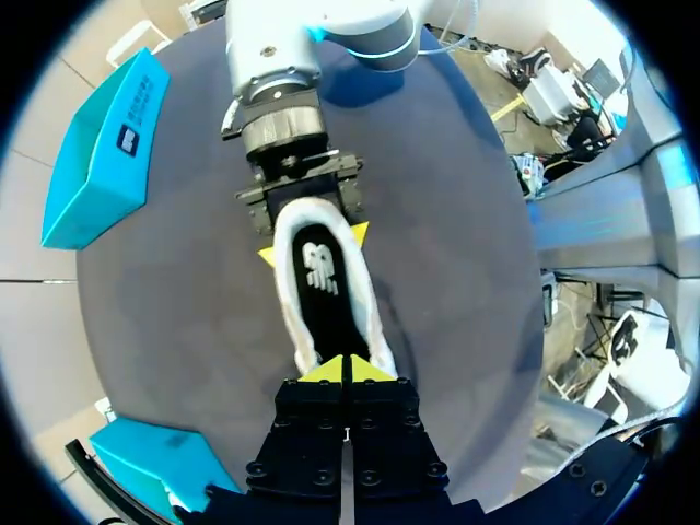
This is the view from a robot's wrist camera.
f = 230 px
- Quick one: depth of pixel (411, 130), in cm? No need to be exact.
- 30 centimeters
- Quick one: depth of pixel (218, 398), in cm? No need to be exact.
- 27 centimeters
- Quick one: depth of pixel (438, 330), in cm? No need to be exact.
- 29 centimeters
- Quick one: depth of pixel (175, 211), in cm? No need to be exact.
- 28 centimeters
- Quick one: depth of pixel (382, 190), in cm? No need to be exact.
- 29 centimeters
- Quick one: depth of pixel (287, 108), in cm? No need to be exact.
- 15 centimeters
